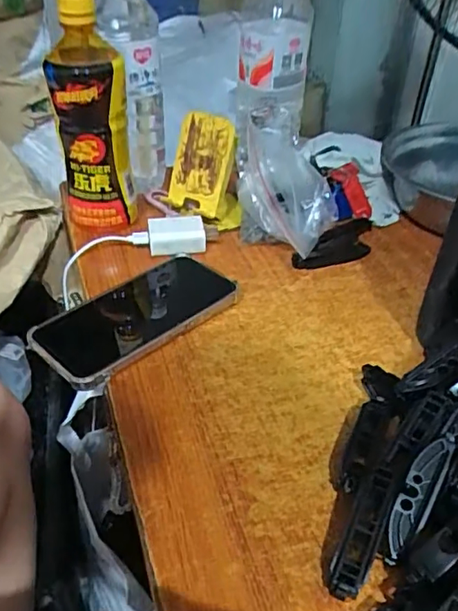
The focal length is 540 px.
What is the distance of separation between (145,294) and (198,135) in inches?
7.00

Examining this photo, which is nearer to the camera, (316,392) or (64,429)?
(316,392)

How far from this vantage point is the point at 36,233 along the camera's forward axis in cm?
68.5

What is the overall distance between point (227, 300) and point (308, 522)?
0.684 feet

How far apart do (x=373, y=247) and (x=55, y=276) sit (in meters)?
0.460

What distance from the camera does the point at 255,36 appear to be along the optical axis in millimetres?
566

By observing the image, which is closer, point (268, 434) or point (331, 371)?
point (268, 434)

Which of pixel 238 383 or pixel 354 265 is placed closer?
pixel 238 383

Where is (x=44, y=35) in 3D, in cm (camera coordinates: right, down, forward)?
(-38.0, -54.3, 120.4)

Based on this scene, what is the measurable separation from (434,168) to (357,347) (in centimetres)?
30.4

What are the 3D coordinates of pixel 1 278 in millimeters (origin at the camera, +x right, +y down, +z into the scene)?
(-270, -29, 647)

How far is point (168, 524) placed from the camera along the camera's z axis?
11.90 inches

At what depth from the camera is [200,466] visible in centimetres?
33.6

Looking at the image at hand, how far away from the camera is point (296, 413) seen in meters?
0.376

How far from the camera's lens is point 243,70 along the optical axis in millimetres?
588

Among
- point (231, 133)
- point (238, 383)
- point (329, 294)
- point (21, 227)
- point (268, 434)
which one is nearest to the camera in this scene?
point (268, 434)

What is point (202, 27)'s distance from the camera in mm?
1081

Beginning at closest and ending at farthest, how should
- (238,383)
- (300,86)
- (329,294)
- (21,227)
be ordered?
(238,383) < (329,294) < (300,86) < (21,227)

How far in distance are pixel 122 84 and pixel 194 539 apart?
1.257 feet

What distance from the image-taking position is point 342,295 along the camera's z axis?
486 millimetres

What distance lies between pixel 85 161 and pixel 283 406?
0.305m

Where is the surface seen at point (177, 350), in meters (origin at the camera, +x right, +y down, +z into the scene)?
(-0.041, 0.036, 0.427)

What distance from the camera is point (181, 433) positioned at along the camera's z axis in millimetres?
360
